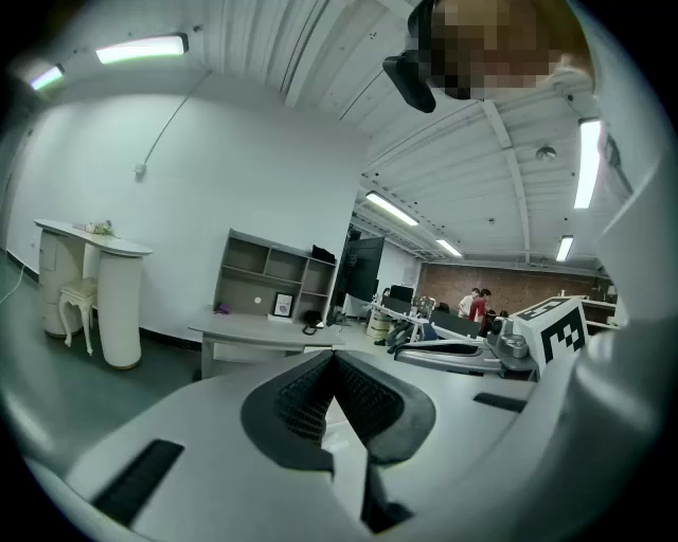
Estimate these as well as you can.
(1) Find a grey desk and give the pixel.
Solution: (x=264, y=330)
